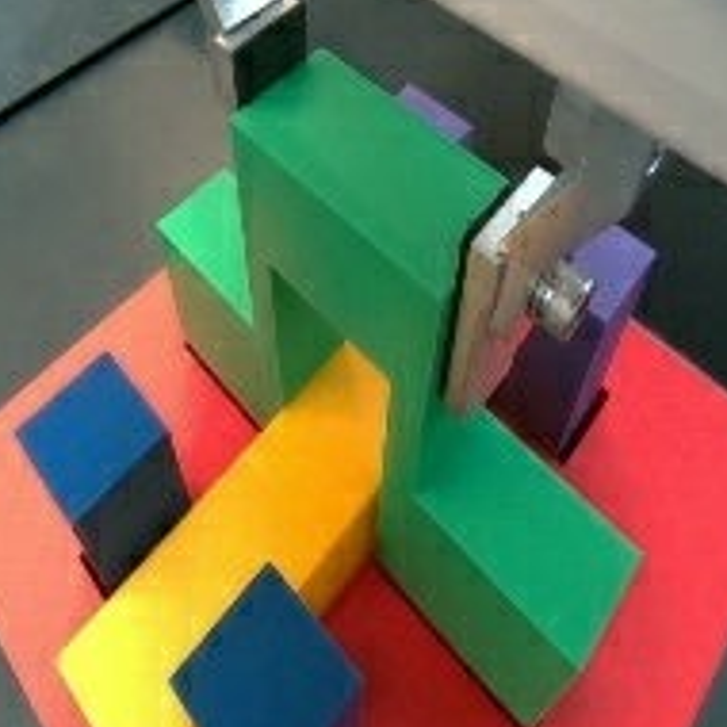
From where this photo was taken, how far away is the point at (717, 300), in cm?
28.4cm.

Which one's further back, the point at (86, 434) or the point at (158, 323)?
The point at (158, 323).

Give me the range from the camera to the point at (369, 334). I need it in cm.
13.9cm.

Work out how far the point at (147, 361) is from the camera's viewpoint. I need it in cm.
23.5cm.

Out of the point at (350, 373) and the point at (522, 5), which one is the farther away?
The point at (350, 373).

